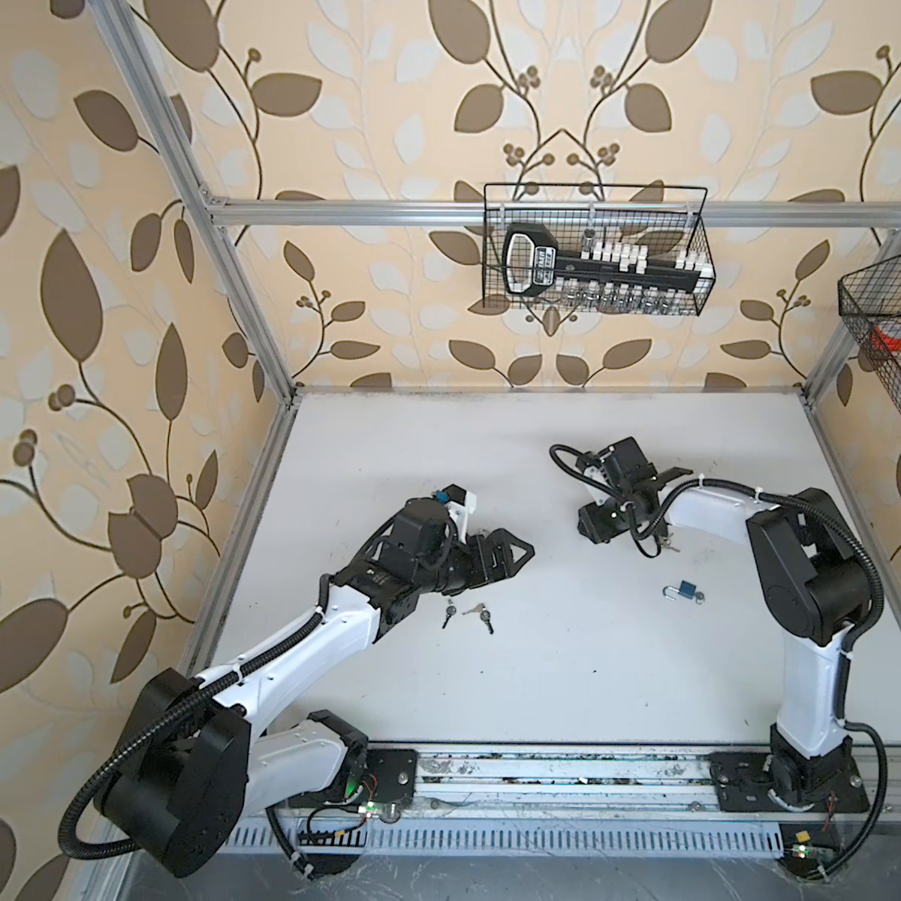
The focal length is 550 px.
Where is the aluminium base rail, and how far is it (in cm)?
(474, 799), 74.3 cm
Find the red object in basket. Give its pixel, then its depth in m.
(890, 335), 0.900 m
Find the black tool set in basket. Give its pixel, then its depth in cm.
(533, 262), 86.0 cm
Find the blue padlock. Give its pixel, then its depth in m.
(683, 591), 0.927 m
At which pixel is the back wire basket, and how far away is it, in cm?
(590, 249), 83.4 cm
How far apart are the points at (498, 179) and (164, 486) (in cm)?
72.6
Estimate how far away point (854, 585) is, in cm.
53.5
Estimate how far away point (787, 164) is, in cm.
88.3
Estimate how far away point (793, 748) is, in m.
0.65
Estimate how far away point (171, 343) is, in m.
0.88
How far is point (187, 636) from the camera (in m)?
0.94
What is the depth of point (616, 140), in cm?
86.6
